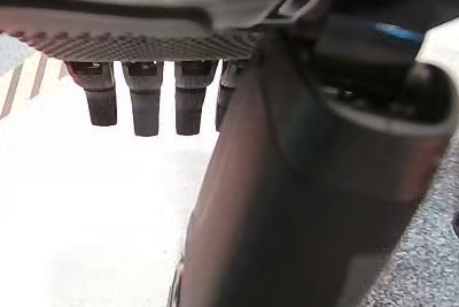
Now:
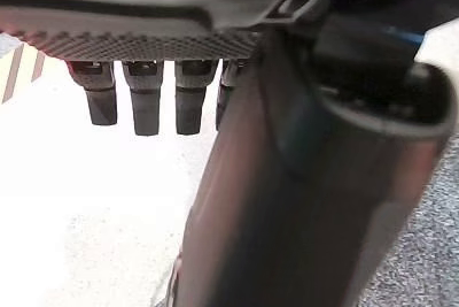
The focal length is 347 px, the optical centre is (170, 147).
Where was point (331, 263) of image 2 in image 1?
on the gripper
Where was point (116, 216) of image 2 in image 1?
[110, 233]
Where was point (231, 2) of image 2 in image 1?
on the gripper
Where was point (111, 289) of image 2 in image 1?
out of view
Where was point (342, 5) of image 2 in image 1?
on the gripper
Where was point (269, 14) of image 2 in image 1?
on the gripper
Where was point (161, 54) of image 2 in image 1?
on the gripper
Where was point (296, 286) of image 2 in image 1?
on the gripper
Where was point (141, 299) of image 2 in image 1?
out of view
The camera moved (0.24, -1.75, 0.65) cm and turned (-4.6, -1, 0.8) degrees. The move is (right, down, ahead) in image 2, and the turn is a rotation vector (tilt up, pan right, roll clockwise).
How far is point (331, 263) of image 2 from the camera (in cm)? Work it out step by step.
Match in image 1: it moves with the camera, so can't triangulate
Depth by eye ~ 6.5 cm
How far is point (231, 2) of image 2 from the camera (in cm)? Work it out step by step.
Match in image 1: it moves with the camera, so can't triangulate
Depth by eye ~ 5.4 cm
